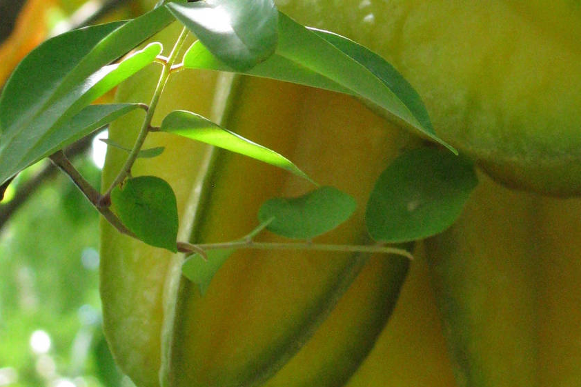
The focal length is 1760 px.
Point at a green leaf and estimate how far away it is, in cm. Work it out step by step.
Position in the image: (328, 70)
Edge pixels: (182, 20), (421, 99)
Size in pixels = sqrt((421 - 182)^2 + (99 - 20)^2) = 252 px
Physical size: about 3.9 cm
Depth = focal length * physical size / size in pixels = 1760 * 3.9 / 252 = 27.2 cm
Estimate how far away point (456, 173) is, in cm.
30.3
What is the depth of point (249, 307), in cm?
31.9
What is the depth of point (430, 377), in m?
0.344
